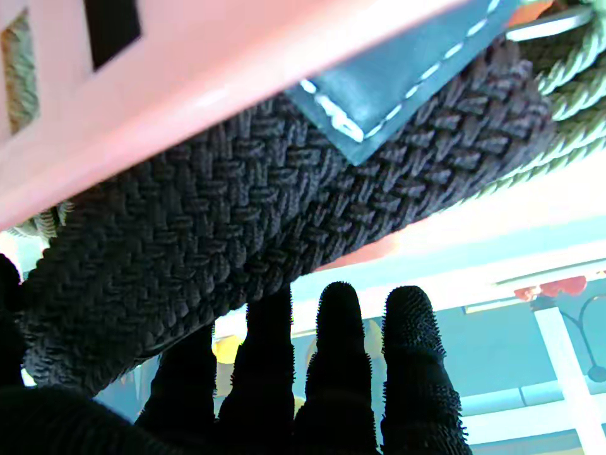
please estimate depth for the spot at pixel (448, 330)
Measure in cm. 38.2 centimetres
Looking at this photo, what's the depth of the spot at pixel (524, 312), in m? 0.382 metres
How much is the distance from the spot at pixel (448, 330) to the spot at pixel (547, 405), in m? 0.112 metres
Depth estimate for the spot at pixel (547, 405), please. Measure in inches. 14.4 inches
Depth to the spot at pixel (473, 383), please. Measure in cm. 37.2 centimetres
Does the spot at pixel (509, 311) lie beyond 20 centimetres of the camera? yes
